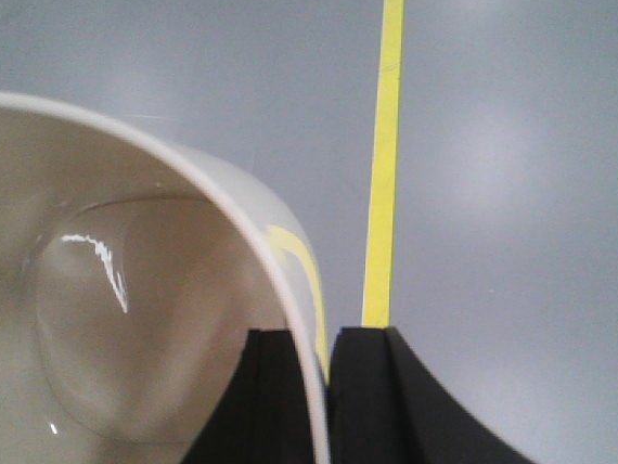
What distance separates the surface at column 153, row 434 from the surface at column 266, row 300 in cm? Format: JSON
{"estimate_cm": 5.8}
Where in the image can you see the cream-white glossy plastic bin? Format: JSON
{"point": [138, 303]}
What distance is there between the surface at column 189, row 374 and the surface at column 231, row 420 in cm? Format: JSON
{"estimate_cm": 10.5}
